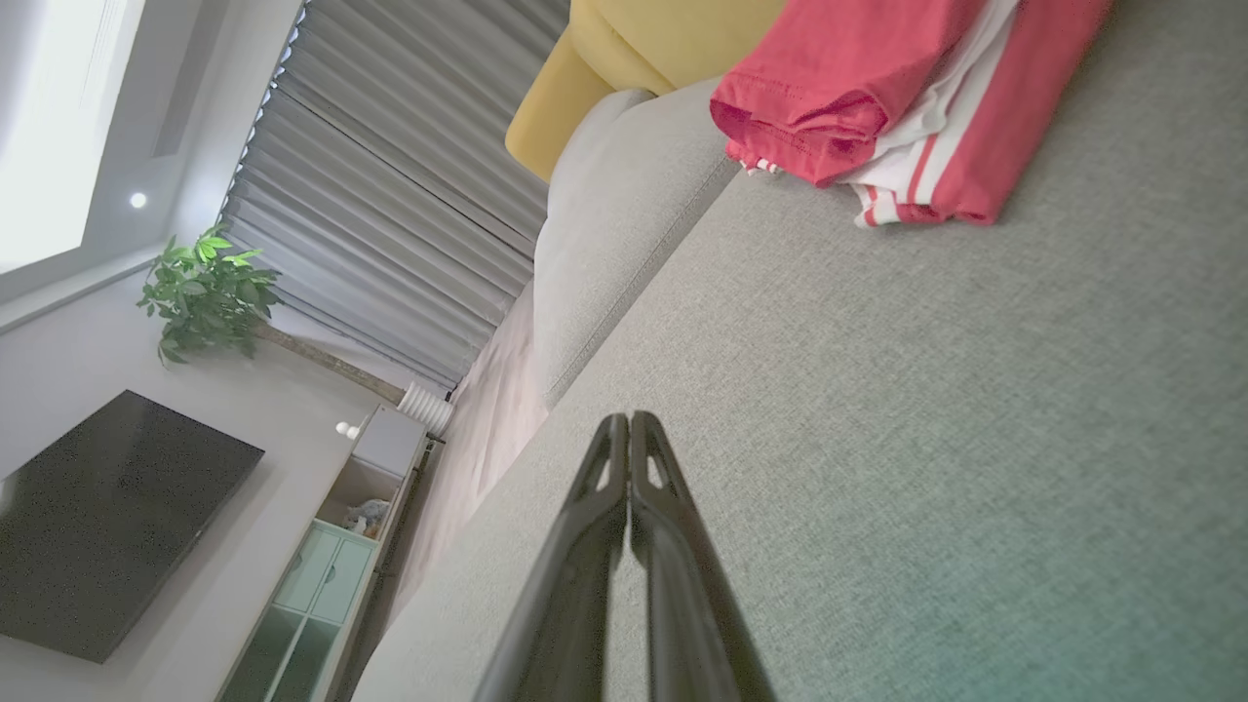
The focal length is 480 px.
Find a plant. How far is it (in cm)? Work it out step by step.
Pixel: (205, 301)
Edge pixels: (202, 234), (213, 350)
Apparent span = √((213 − 202)² + (350 − 234)²) = 117 px
Physical span ≈ 69.4 cm
Distance from the camera = focal length × physical span / apparent span = 480 × 69.4 / 117 = 284.7 cm
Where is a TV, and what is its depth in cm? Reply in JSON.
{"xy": [97, 527], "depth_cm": 176.6}
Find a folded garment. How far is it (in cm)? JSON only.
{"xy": [877, 107], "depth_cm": 17.2}
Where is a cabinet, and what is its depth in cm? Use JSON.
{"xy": [332, 575], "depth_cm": 204.7}
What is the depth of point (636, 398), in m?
0.29
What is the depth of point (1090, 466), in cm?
10.8
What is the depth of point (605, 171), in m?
0.94
